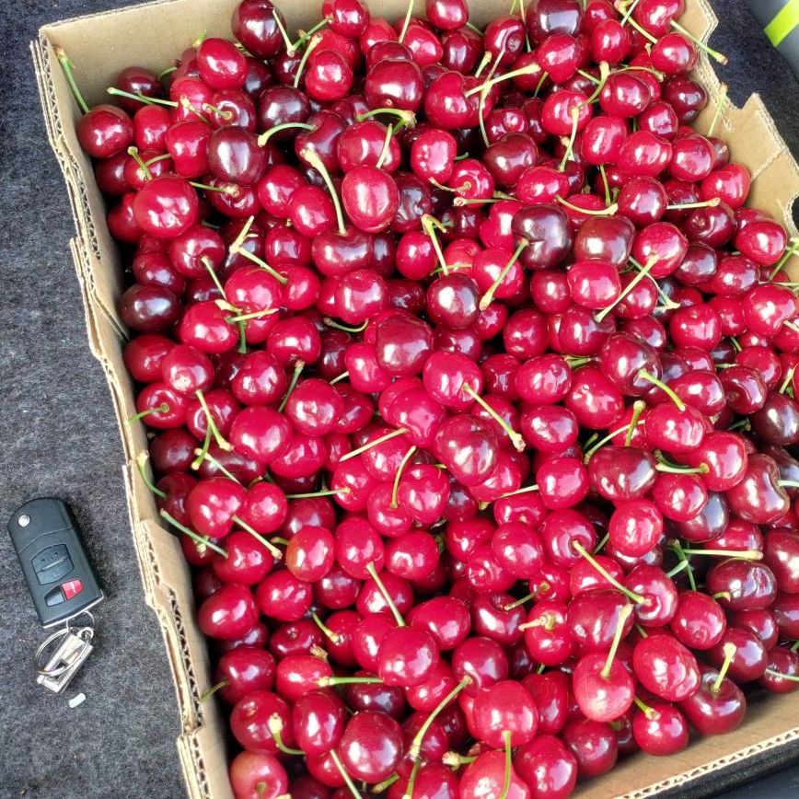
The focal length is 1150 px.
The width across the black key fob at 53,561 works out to 4 centimetres.
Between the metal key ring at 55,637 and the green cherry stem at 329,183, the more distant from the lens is the metal key ring.
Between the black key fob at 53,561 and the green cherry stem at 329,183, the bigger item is the black key fob.
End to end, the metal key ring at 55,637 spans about 4 centimetres.
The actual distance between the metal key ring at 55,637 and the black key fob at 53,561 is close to 4 centimetres.
